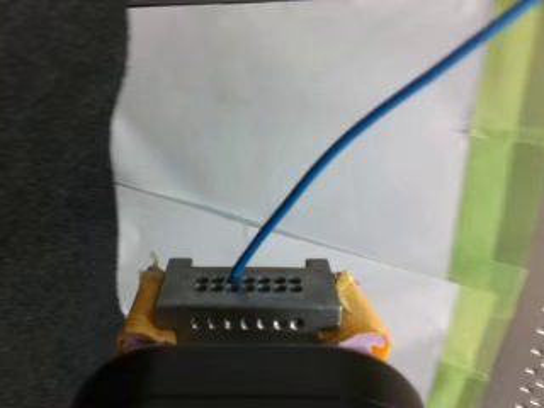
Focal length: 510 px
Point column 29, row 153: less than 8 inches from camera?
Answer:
No
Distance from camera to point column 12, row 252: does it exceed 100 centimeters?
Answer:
No
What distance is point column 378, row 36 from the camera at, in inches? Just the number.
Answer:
14.0
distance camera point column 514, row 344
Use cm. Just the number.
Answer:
40.8
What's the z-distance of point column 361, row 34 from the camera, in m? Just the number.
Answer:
0.359
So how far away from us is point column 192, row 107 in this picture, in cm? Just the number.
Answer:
44.5
